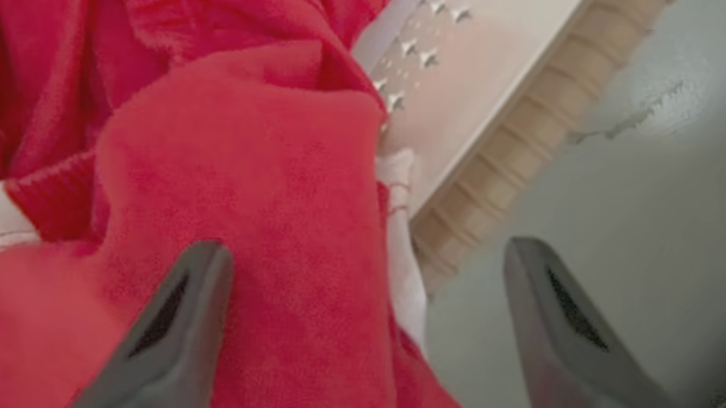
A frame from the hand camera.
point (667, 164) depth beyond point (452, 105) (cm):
16.1
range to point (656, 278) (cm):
31.3
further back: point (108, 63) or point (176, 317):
point (108, 63)
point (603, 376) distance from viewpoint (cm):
8.1
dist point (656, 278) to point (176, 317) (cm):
27.4
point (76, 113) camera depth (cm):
16.3
